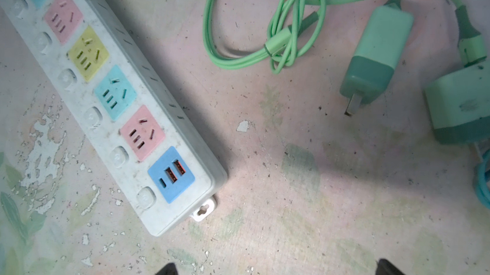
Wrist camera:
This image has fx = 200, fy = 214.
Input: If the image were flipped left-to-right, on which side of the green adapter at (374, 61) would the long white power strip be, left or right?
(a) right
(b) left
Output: a
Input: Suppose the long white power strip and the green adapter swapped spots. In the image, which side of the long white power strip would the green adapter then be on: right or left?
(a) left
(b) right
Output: a
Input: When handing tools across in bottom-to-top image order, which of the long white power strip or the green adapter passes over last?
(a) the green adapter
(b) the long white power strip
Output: a
